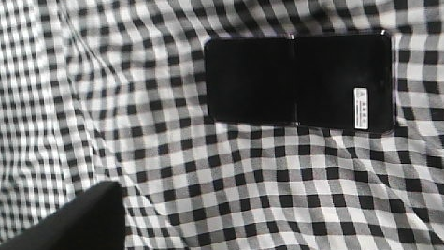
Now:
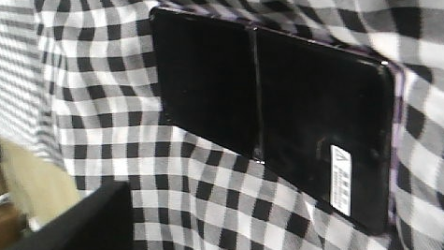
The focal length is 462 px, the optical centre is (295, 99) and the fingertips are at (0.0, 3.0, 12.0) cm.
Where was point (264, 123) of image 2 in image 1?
[299, 96]
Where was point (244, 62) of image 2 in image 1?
[284, 60]
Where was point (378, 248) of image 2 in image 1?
[388, 139]
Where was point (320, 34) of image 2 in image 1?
[340, 29]
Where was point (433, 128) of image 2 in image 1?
[416, 53]
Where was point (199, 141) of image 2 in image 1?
[240, 129]
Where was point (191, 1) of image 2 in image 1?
[246, 28]
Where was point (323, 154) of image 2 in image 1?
[347, 98]
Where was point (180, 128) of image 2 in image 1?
[225, 123]
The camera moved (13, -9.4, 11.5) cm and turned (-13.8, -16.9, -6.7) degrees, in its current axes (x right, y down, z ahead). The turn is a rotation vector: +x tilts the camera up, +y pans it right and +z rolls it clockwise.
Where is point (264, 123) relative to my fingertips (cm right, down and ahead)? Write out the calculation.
Match in image 1: (299, 96)
Lens distortion: small
Without the rotation = (299, 96) rotated by (13.8, 16.9, 6.7) degrees = (450, -12)
Parallax in x = 450 - 264 = 186 px
Pixels from centre = 450 - 295 = 155 px
Depth = (focal length * move right - pixels from centre * move ahead) / parallax = (462 * 13 - 155 * 11.5) / 186 = (6006 - 1782.5) / 186 = 4223.5 / 186 = 22.7 cm
Right of the camera = (x - centre x) * depth / focal length = (264 - 295) * 22.7 / 462 = -1.5 cm
Down from the camera = (y - centre y) * depth / focal length = (123 - 99) * 22.7 / 462 = 1.2 cm
Offset = (right, down, depth) - fingertips = (-1.5, 1.2, 22.7) - (0.0, 3.0, 12.0) = (-1.5, -1.8, 10.7) cm
Between the fingers? no
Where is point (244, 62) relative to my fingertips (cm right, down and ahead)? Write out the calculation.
Match in image 1: (284, 60)
Lens distortion: small
Without the rotation = (284, 60) rotated by (13.8, 16.9, 6.7) degrees = (439, -54)
Parallax in x = 439 - 244 = 195 px
Pixels from centre = 439 - 295 = 144 px
Depth = (focal length * move right - pixels from centre * move ahead) / parallax = (462 * 13 - 144 * 11.5) / 195 = (6006 - 1656) / 195 = 4350 / 195 = 22.3 cm
Right of the camera = (x - centre x) * depth / focal length = (244 - 295) * 22.3 / 462 = -2.5 cm
Down from the camera = (y - centre y) * depth / focal length = (62 - 99) * 22.3 / 462 = -1.8 cm
Offset = (right, down, depth) - fingertips = (-2.5, -1.8, 22.3) - (0.0, 3.0, 12.0) = (-2.5, -4.8, 10.3) cm
Between the fingers? no
